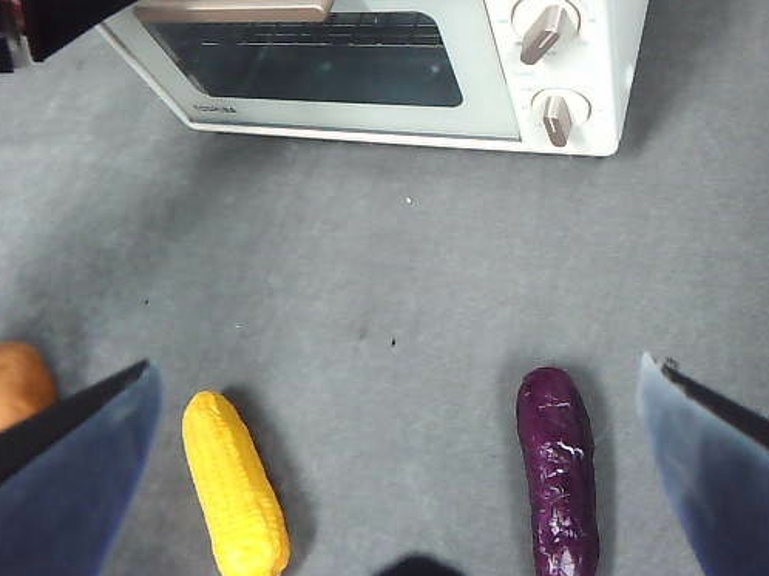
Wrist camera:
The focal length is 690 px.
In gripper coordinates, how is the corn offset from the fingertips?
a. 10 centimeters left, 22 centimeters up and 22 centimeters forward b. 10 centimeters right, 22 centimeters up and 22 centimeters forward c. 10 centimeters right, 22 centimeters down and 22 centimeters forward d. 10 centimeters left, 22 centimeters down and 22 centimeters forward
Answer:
d
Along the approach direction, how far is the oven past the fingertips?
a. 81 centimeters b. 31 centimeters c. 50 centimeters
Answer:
b
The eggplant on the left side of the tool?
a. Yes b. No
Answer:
b
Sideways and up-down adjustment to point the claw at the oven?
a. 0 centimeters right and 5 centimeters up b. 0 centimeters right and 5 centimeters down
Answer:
a
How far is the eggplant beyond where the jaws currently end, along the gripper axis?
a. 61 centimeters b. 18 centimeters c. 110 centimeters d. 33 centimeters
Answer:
b
